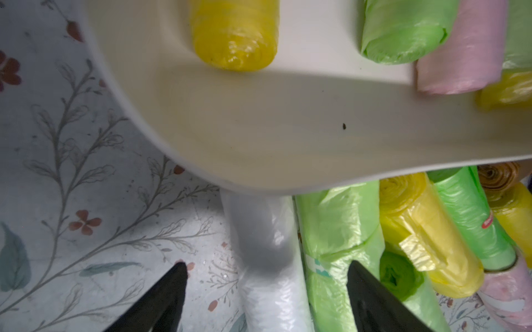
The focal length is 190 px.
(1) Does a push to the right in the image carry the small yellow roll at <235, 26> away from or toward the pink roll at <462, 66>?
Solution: toward
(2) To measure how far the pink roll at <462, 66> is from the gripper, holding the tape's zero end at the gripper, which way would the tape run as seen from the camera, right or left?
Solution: right
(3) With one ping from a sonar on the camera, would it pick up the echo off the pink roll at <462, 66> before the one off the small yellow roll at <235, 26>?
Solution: no
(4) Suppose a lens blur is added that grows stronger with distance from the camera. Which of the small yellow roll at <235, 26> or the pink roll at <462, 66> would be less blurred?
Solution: the small yellow roll
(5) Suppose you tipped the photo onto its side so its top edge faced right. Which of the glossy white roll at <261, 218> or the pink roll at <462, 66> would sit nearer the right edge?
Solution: the pink roll
